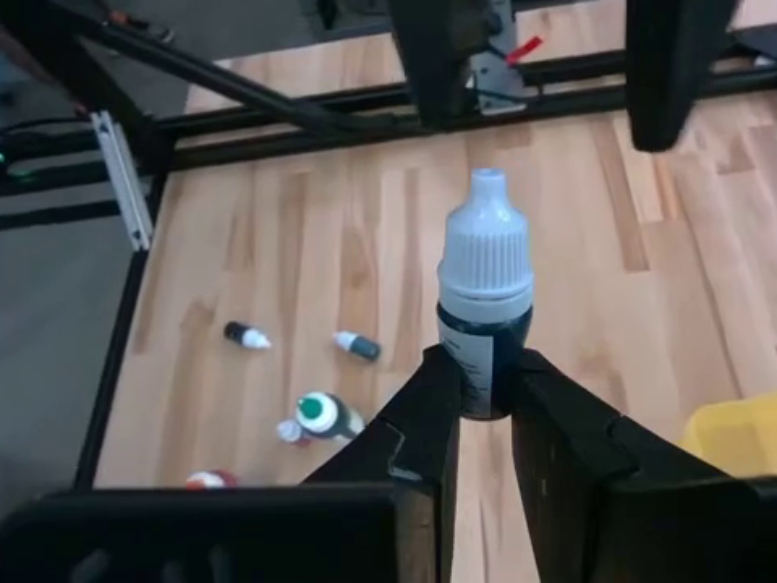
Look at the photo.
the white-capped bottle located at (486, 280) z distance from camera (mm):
90
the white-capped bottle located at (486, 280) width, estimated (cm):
1.6
